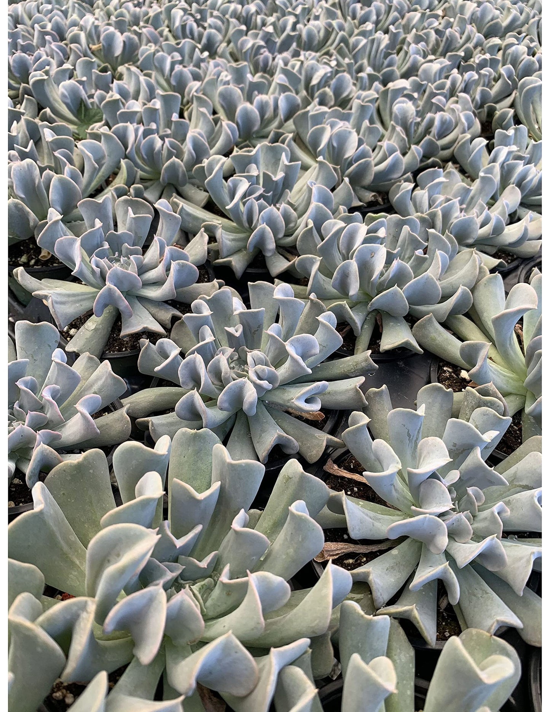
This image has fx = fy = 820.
the echeveria rosette at x=445, y=510 camera range (centimeters) = 41
farther from lens, the spot at x=402, y=387 or the spot at x=85, y=530 = spot at x=402, y=387
depth of the dried brown leaf at x=349, y=549 (centimeters) = 45
